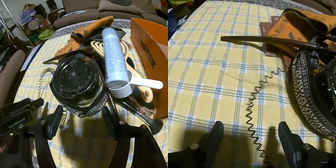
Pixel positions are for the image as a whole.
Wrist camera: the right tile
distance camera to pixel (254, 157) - 11.5 centimeters
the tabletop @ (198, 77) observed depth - 15.6 centimeters
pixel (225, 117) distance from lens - 13.5 centimeters
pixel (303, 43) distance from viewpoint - 16.6 centimeters
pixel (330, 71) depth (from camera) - 11.6 centimeters
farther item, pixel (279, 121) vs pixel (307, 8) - pixel (307, 8)
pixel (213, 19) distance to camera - 24.1 centimeters
